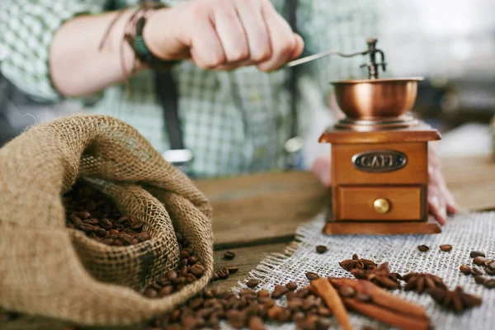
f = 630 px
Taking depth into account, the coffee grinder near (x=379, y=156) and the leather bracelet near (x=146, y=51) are 0.314 m apart.
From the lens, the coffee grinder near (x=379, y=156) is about 0.645 m away.
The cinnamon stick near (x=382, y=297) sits 0.501 m from the camera.
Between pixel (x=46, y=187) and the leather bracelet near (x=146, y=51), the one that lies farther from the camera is the leather bracelet near (x=146, y=51).
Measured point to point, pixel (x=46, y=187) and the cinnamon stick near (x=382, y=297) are 0.284 m apart.
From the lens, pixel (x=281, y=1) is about 1.014 m away.
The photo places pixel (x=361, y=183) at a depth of 0.656 m.
